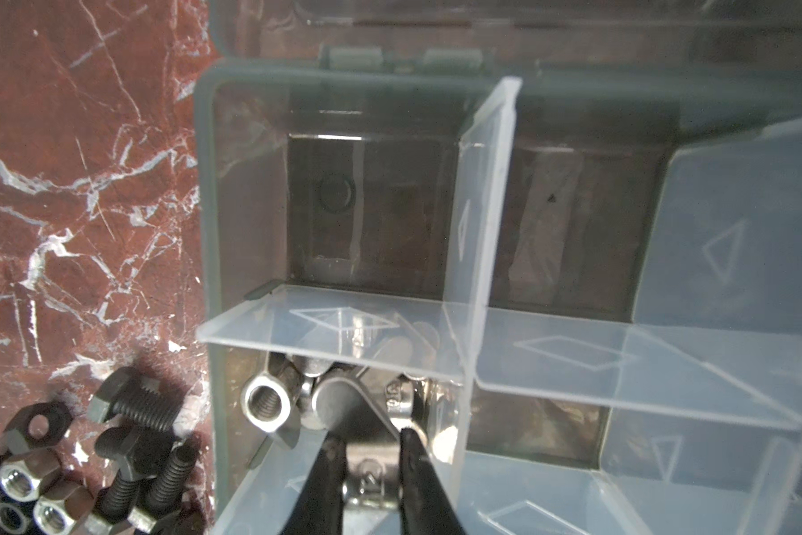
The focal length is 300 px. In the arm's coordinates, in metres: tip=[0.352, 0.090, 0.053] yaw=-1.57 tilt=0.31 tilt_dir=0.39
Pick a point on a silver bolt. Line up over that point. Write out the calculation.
Silver bolt: at (367, 478)
Where the gripper would land: (371, 440)
Error right in the image: about 0.001 m
Error up in the image: about 0.001 m
Image right, in the arm's axes = (cos(yaw), sin(yaw)) = (cos(-1.57), sin(-1.57)) = (0.001, -1.000)
Image up, in the arm's axes = (-sin(yaw), cos(yaw)) = (1.000, 0.001)
Move = error right * image right + error up * image up = 0.001 * (0.001, -1.000) + 0.001 * (1.000, 0.001) = (0.001, -0.001) m
Target = tip + move = (0.352, 0.090) + (0.001, -0.001) = (0.353, 0.089) m
Distance to move = sqrt(0.001^2 + (-0.001)^2) = 0.001 m
Lined up already (within 0.02 m)? 0.001 < 0.02, so yes
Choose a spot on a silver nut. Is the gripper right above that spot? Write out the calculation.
Silver nut: at (267, 408)
Where the gripper would land: (371, 440)
Error right in the image: about -0.038 m
Error up in the image: about 0.001 m
Image right, in the arm's axes = (cos(yaw), sin(yaw)) = (cos(-1.57), sin(-1.57)) = (0.001, -1.000)
Image up, in the arm's axes = (-sin(yaw), cos(yaw)) = (1.000, 0.001)
Move = error right * image right + error up * image up = -0.038 * (0.001, -1.000) + 0.001 * (1.000, 0.001) = (0.001, 0.038) m
Target = tip + move = (0.352, 0.090) + (0.001, 0.038) = (0.353, 0.128) m
Distance to move = sqrt(0.001^2 + 0.038^2) = 0.038 m
Lined up (within 0.02 m)? 0.038 >= 0.02, so no
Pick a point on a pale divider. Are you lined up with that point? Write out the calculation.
Pale divider: at (336, 323)
Where the gripper would land: (371, 440)
Error right in the image: about -0.012 m
Error up in the image: about 0.033 m
Image right, in the arm's axes = (cos(yaw), sin(yaw)) = (cos(-1.57), sin(-1.57)) = (0.001, -1.000)
Image up, in the arm's axes = (-sin(yaw), cos(yaw)) = (1.000, 0.001)
Move = error right * image right + error up * image up = -0.012 * (0.001, -1.000) + 0.033 * (1.000, 0.001) = (0.033, 0.012) m
Target = tip + move = (0.352, 0.090) + (0.033, 0.012) = (0.385, 0.102) m
Distance to move = sqrt(0.033^2 + 0.012^2) = 0.035 m
Lined up (within 0.02 m)? 0.035 >= 0.02, so no
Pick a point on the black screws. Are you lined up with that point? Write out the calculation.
Black screws: at (135, 408)
Where the gripper would land: (371, 440)
Error right in the image: about -0.116 m
Error up in the image: about -0.021 m, ignoring height (the point only appears above the landing spot because of the viewpoint)
Image right, in the arm's axes = (cos(yaw), sin(yaw)) = (cos(-1.57), sin(-1.57)) = (0.001, -1.000)
Image up, in the arm's axes = (-sin(yaw), cos(yaw)) = (1.000, 0.001)
Move = error right * image right + error up * image up = -0.116 * (0.001, -1.000) + (-0.021) * (1.000, 0.001) = (-0.021, 0.116) m
Target = tip + move = (0.352, 0.090) + (-0.021, 0.116) = (0.331, 0.206) m
Distance to move = sqrt((-0.021)^2 + 0.116^2) = 0.118 m
Lined up (within 0.02 m)? 0.118 >= 0.02, so no
